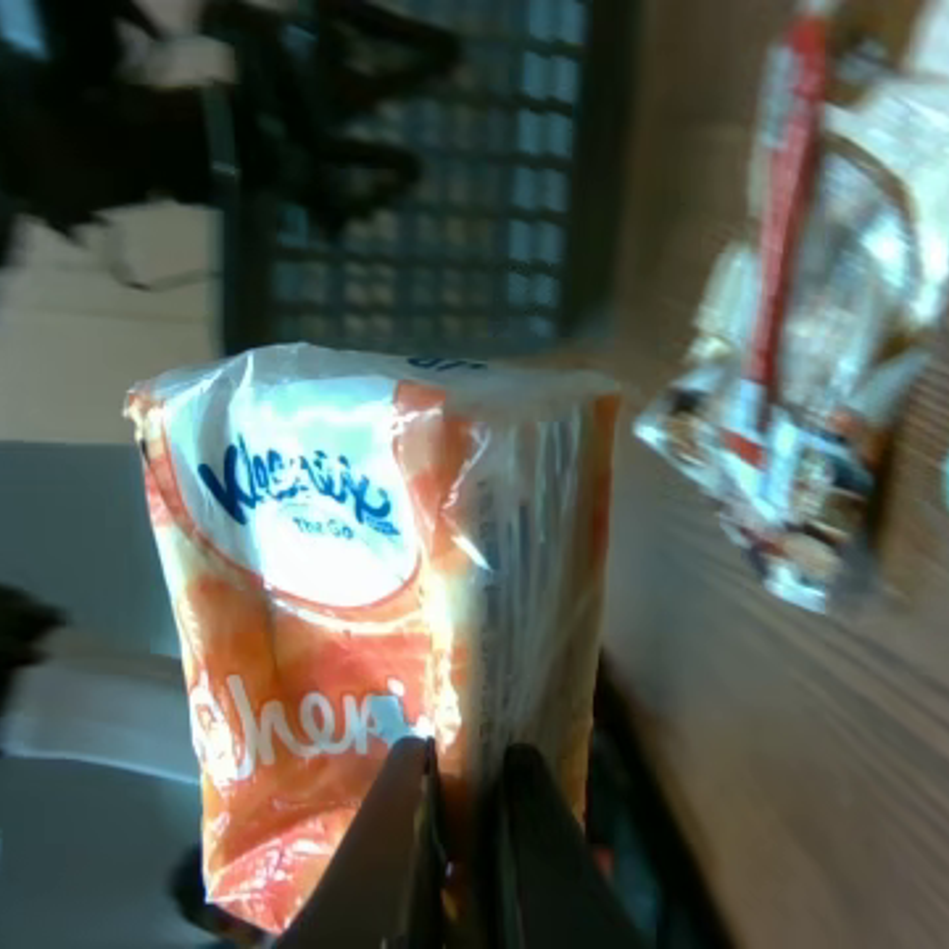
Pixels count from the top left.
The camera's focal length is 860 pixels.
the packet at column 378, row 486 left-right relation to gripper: Left
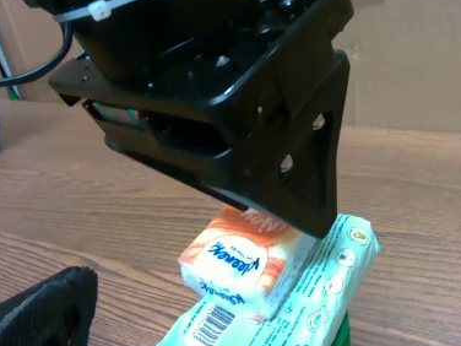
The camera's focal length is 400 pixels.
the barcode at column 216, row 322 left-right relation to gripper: Left
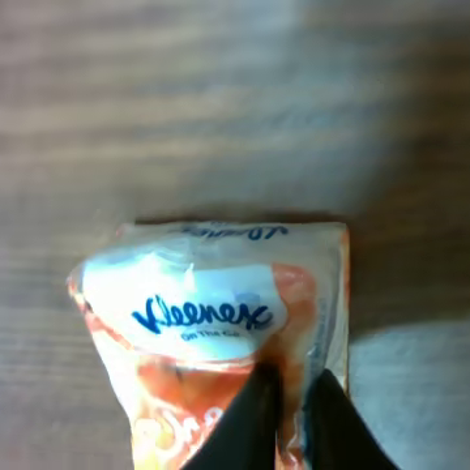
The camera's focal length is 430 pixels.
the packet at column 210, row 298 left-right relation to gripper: Left
